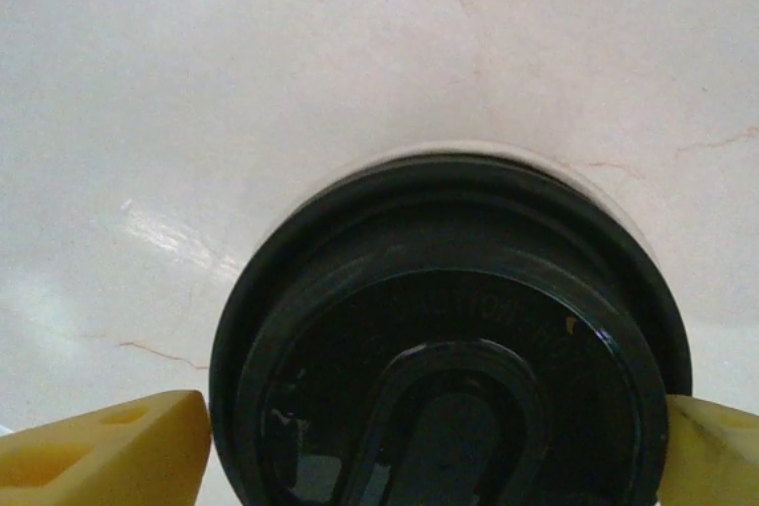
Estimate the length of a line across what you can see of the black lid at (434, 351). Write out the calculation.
Real size ≈ 8.6 cm
Edges: (212, 351), (689, 351)
Apparent size = 689 − 212 = 477 px
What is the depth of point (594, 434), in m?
0.084
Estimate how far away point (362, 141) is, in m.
0.203
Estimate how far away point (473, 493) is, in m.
0.084
